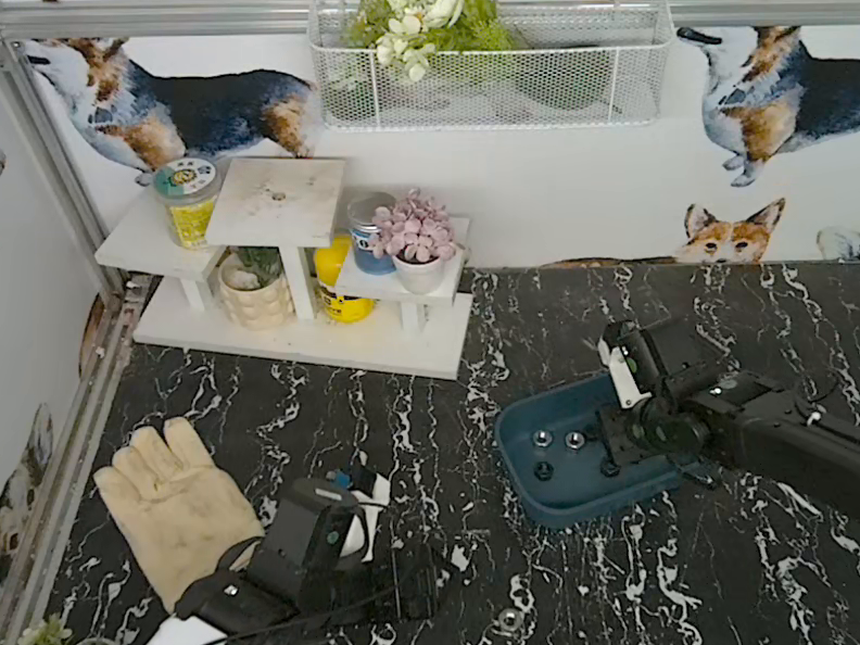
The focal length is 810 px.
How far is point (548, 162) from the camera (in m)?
1.127
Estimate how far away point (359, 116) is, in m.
0.916
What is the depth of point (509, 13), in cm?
93.1
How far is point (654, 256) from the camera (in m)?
1.277
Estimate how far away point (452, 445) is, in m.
1.047
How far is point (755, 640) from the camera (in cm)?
87.9
